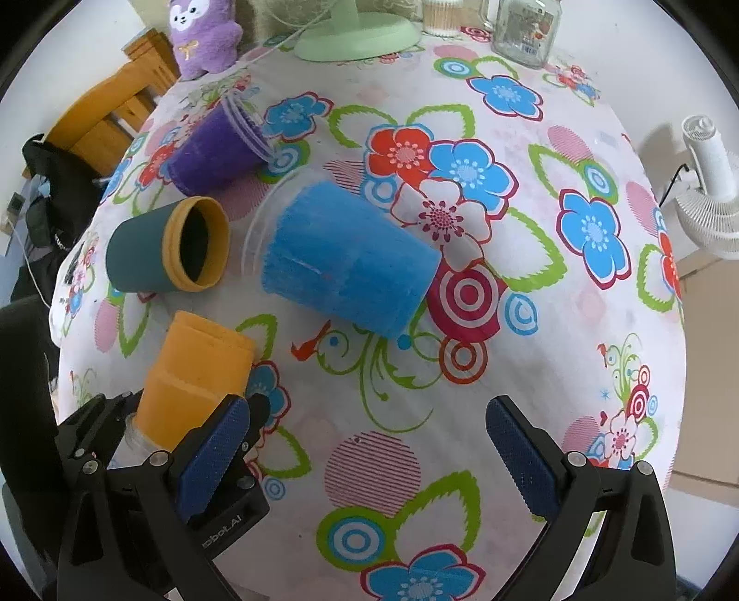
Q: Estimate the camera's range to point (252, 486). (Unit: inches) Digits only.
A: 3.5
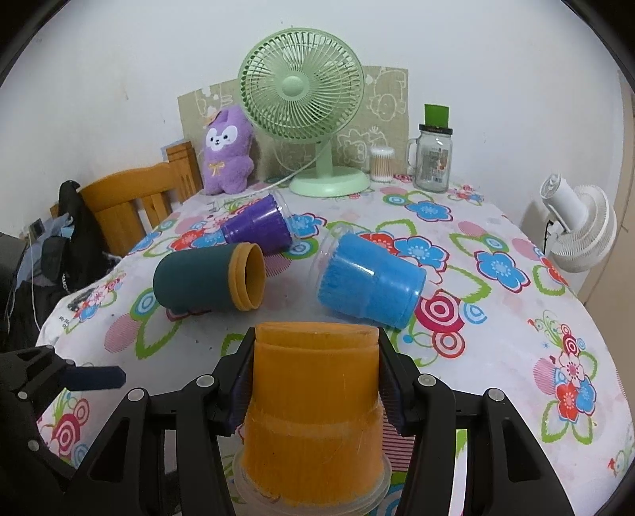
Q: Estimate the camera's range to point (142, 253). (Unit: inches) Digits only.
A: 13.7
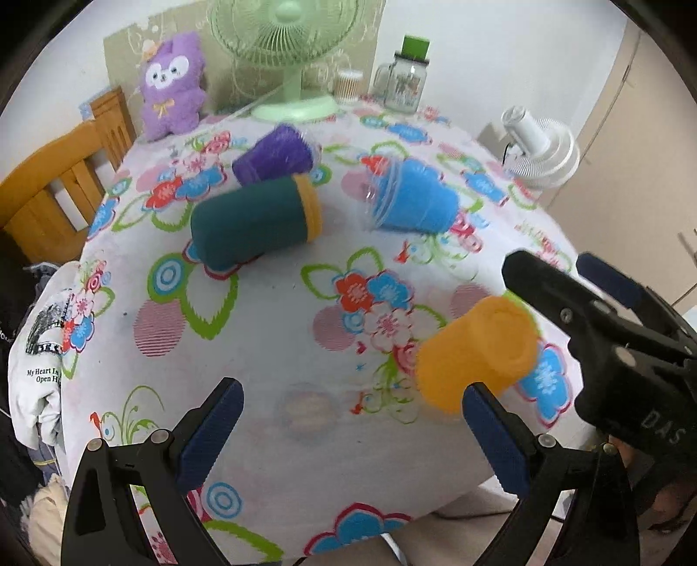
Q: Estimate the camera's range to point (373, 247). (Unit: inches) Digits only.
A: 10.1
